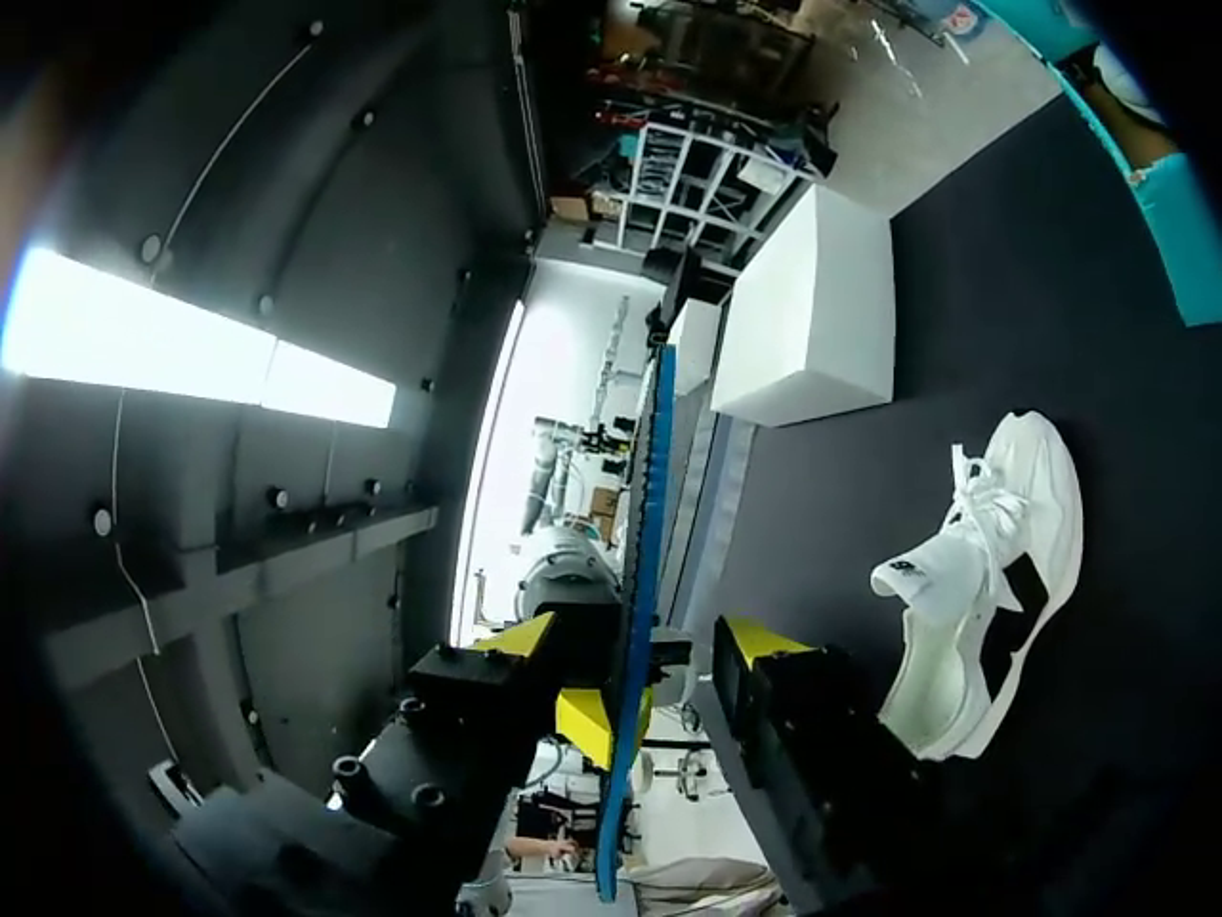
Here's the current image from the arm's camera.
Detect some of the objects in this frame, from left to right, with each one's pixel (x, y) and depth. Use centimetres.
1. cardboard box: [573, 209], 403.2 cm
2. cardboard box: [604, 501], 448.6 cm
3. cardboard box: [604, 205], 382.5 cm
4. white metal rack: [665, 201], 325.2 cm
5. white box: [694, 333], 150.6 cm
6. white box: [810, 335], 41.6 cm

